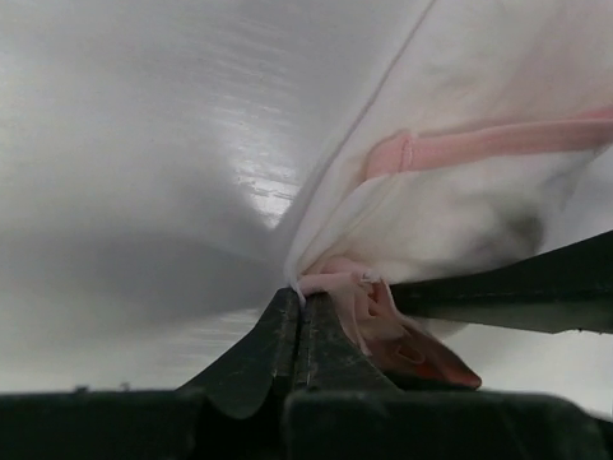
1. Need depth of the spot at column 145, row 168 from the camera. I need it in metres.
0.12 m.
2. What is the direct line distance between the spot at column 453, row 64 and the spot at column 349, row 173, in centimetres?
4 cm.
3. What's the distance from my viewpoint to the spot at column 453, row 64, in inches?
6 in.
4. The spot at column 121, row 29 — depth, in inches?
4 in.
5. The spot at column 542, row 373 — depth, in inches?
9 in.
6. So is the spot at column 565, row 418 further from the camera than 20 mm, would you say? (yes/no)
Yes.
